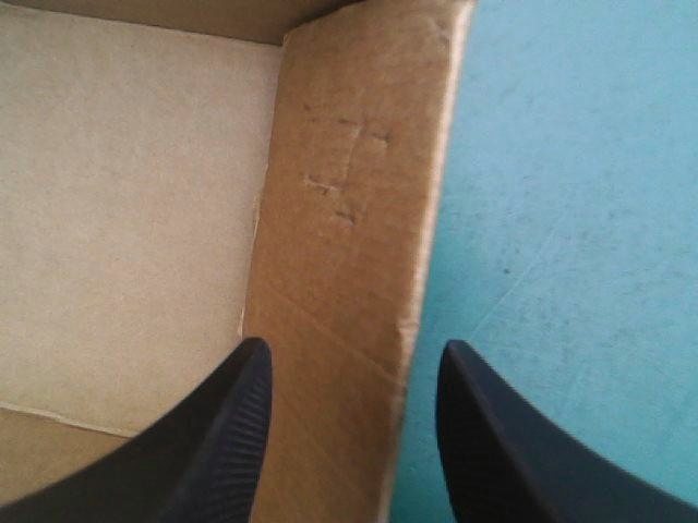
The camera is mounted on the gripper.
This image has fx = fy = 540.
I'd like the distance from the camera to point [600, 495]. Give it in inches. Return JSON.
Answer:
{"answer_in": 2.6}
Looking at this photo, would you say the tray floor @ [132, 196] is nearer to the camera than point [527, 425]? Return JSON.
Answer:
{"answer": false}
